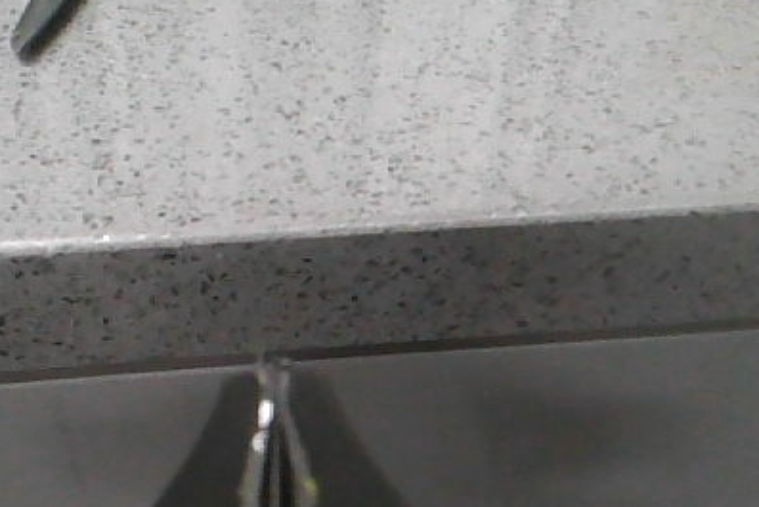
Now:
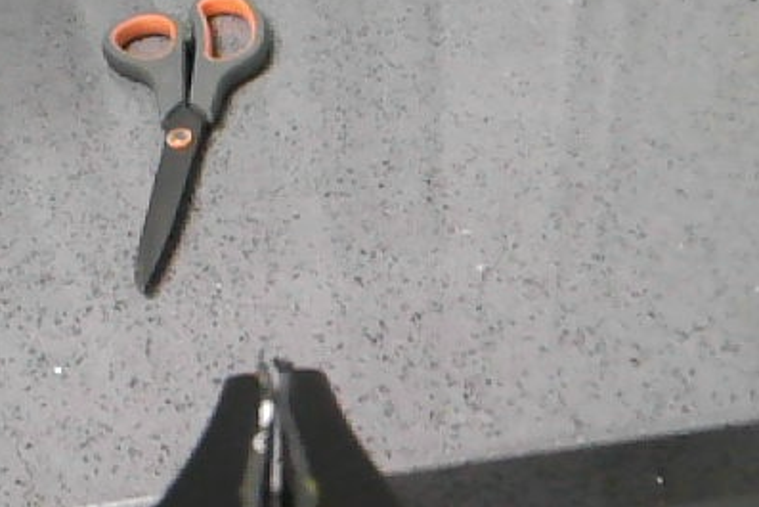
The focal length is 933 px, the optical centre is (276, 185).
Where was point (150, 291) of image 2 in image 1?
[27, 60]
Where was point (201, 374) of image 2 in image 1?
[78, 134]
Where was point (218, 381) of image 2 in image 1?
[98, 143]
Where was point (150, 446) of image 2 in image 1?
[2, 194]
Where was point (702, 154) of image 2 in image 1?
out of view
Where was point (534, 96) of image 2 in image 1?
out of view
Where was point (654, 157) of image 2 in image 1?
out of view
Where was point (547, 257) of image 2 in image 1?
[493, 58]
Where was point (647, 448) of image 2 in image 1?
[597, 231]
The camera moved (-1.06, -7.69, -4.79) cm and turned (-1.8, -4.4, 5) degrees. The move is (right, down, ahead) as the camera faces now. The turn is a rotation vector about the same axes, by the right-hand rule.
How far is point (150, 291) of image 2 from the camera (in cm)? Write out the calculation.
In image 1: (27, 60)
Lens distortion: small
With the camera's turn undone = (27, 60) rotated by (1.8, 4.4, -5) degrees = (90, 51)
Disparity in y = 51 - 291 = -240 px
Pixels from centre = 51 - 185 = -134 px
Depth = (focal length * move down - pixels from centre * move ahead) / disparity = (933 * (-7.69) - (-134) * (-4.79)) / (-240) = (-7174.77 - 641.86) / (-240) = -7816.63 / (-240) = 32.6 cm
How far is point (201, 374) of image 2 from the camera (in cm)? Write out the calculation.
In image 1: (78, 134)
Lens distortion: small
With the camera's turn undone = (78, 134) rotated by (1.8, 4.4, -5) degrees = (147, 120)
Disparity in y = 120 - 374 = -254 px
Pixels from centre = 120 - 185 = -65 px
Depth = (focal length * move down - pixels from centre * move ahead) / disparity = (933 * (-7.69) - (-65) * (-4.79)) / (-254) = (-7174.77 - 311.35) / (-254) = -7486.12 / (-254) = 29.5 cm
